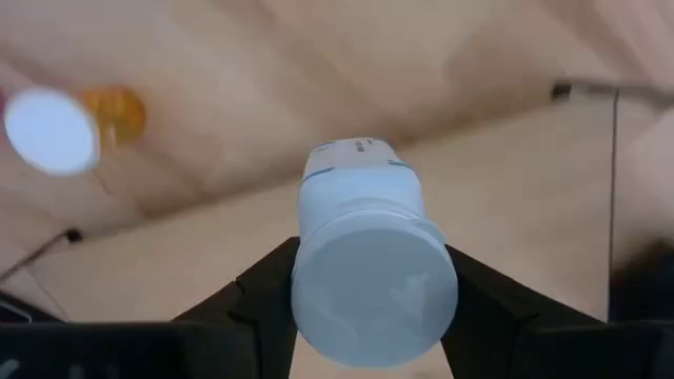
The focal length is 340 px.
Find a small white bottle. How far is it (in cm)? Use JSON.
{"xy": [375, 287], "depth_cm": 7.8}
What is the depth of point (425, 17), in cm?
22.4
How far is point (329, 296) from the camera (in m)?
0.08
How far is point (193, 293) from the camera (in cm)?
25.1
